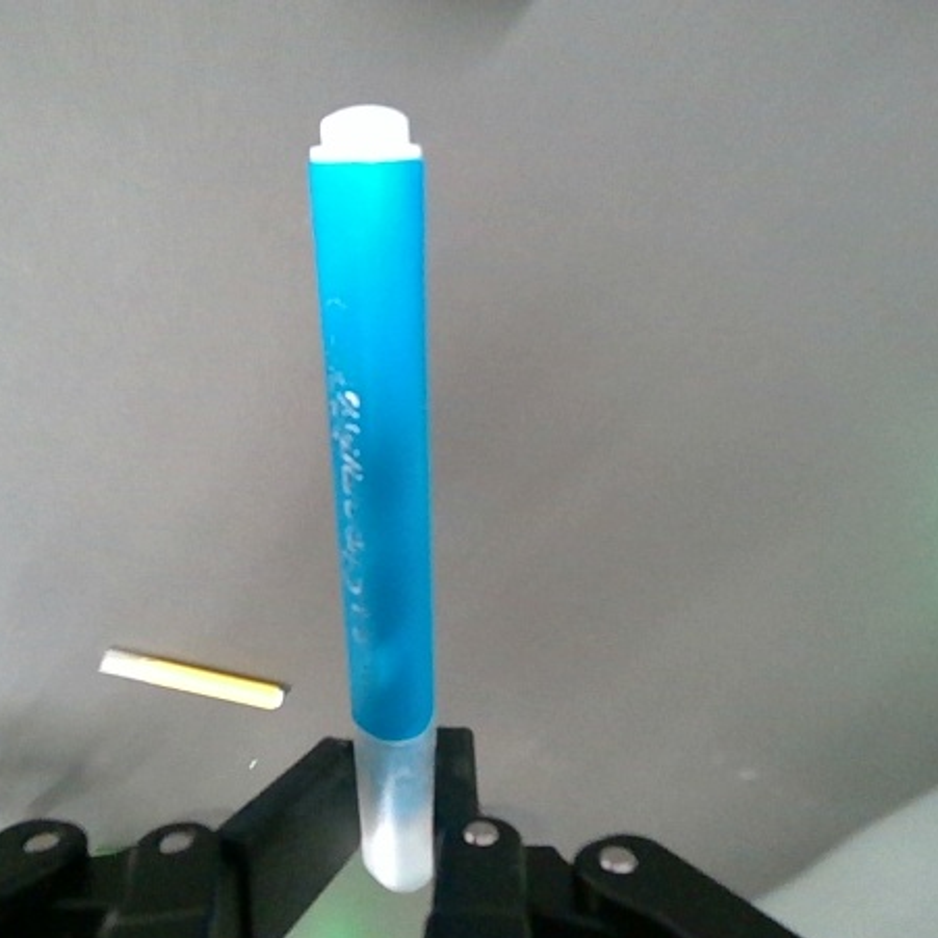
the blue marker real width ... 0.013 m.
